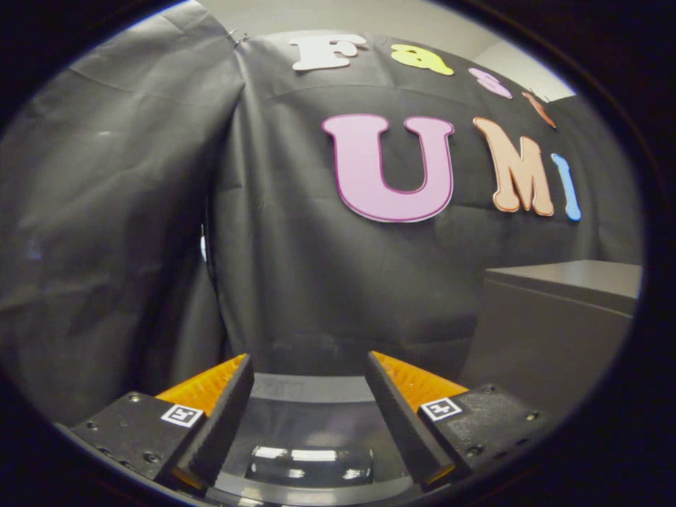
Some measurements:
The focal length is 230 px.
Distance of the spot at <323, 363> from the lens? Use a full sentence. -> The spot at <323, 363> has a depth from the camera of 18.4 inches.
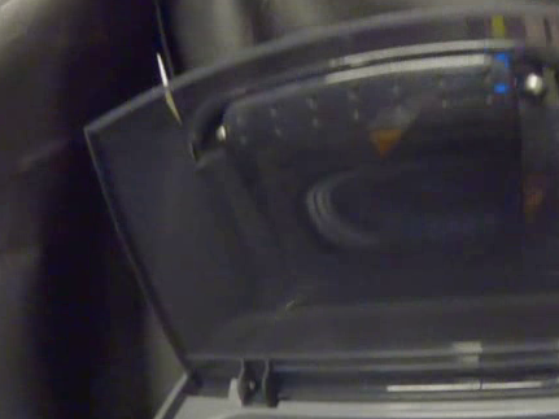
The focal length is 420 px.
Distance of the spot at <459, 353> from the lens? Use a full sentence. -> The spot at <459, 353> has a depth from the camera of 8.3 inches.
